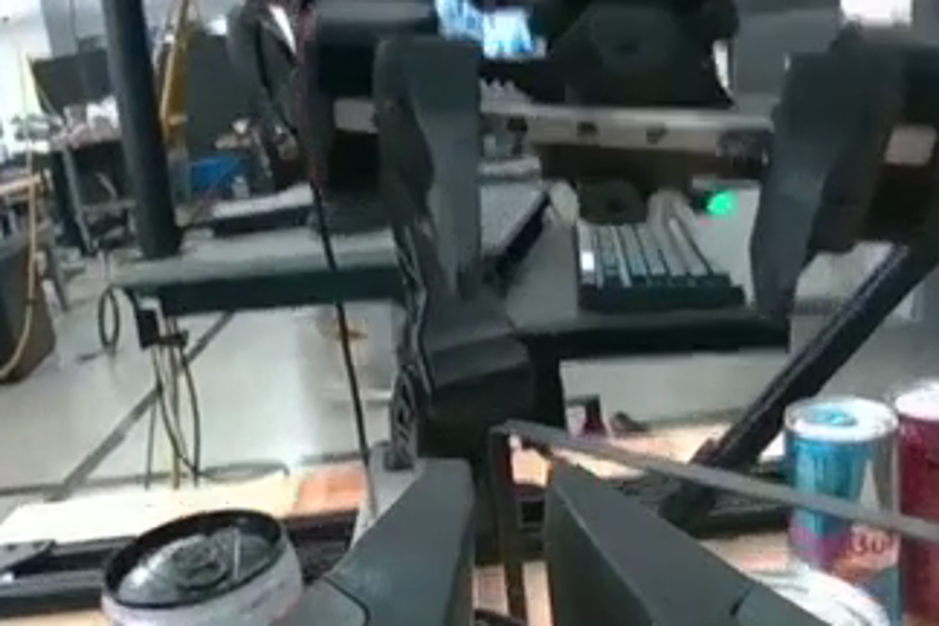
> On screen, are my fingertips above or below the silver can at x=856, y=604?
The fingertips appear above the silver can at x=856, y=604 in the 2D image.
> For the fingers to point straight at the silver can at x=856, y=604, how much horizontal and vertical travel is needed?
Go 10.9 centimeters right and 10.1 centimeters down.
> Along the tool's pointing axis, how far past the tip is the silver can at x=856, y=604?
12.1 centimeters in the pointing direction.
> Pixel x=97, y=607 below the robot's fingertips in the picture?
Yes.
